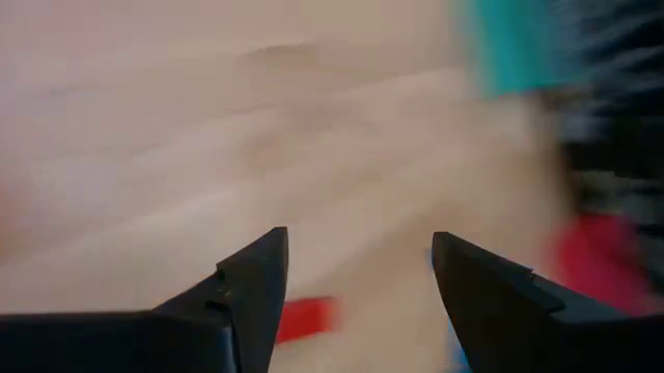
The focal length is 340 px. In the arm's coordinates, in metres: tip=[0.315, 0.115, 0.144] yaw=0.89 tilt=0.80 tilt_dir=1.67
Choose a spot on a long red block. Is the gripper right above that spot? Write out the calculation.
Long red block: pixel (309, 315)
Going straight down, the gripper lands at: (216, 249)
Offset right in the picture: about 0.067 m
Offset up in the picture: about -0.049 m
Picture right, in the arm's axes = (cos(yaw), sin(yaw)) = (cos(0.89), sin(0.89)) = (0.629, 0.777)
Picture up, in the arm's axes = (-sin(yaw), cos(yaw)) = (-0.777, 0.629)
Move = offset right * picture right + offset up * picture up = 0.067 * (0.629, 0.777) + (-0.049) * (-0.777, 0.629) = (0.080, 0.021) m
Target = tip + move = (0.315, 0.115) + (0.080, 0.021) = (0.395, 0.136) m
Distance to move = sqrt(0.080^2 + 0.021^2) = 0.083 m
Lined up (within 0.02 m)? 0.083 >= 0.02, so no
